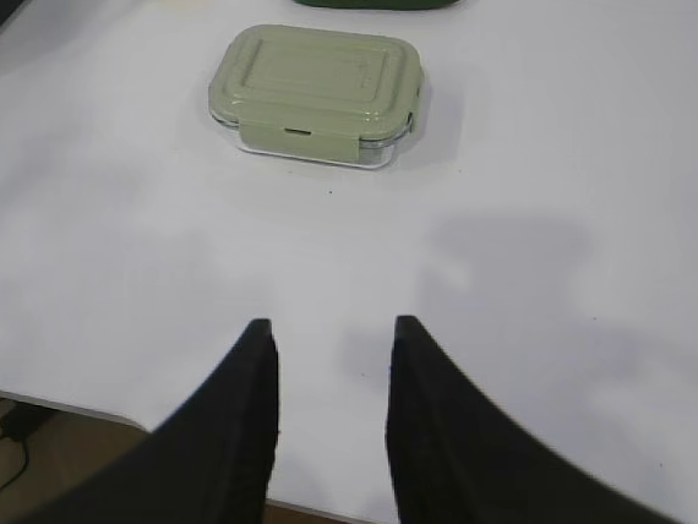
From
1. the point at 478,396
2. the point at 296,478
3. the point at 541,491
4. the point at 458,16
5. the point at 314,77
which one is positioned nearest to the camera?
the point at 541,491

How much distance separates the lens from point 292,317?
1.258 ft

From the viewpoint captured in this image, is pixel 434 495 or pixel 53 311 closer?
pixel 434 495

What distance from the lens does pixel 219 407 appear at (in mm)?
87

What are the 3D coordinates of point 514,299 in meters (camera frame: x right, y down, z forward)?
(0.105, 0.023, 0.386)

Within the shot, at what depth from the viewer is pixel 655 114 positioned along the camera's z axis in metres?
0.467

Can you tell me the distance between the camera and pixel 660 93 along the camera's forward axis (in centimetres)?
48.0

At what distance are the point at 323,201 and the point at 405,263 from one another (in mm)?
79

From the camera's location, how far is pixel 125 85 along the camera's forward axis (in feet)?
1.669

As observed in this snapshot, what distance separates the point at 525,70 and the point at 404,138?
128mm

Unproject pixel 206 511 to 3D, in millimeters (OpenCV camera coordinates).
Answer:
(-15, 25, 63)

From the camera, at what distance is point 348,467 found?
334mm

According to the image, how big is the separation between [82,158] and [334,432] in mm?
292

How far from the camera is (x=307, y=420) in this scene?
0.348 meters

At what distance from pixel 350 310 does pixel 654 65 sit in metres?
0.335

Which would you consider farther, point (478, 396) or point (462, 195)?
point (462, 195)

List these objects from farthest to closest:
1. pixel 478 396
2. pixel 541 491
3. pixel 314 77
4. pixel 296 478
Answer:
pixel 314 77, pixel 296 478, pixel 478 396, pixel 541 491

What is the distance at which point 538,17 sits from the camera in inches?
21.14

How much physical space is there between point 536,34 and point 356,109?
0.219 m

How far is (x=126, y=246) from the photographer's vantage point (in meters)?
0.417

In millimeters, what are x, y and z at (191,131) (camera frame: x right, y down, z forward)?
(-126, -105, 476)

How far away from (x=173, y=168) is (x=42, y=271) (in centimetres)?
11.7
